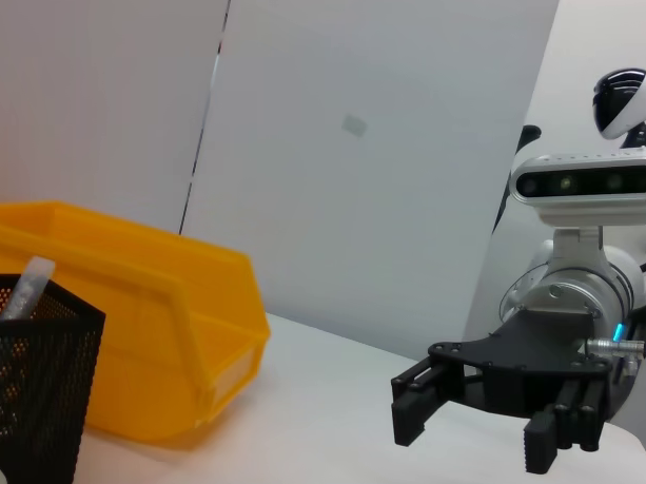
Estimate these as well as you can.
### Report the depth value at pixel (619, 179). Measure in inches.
14.2 in.

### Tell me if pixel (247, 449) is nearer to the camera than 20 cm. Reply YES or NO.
NO.

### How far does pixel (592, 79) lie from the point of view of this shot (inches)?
91.9 in.

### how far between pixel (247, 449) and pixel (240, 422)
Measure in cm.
4.2 cm.

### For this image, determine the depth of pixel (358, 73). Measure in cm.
81.5 cm.

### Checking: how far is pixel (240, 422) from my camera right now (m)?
0.500 m.

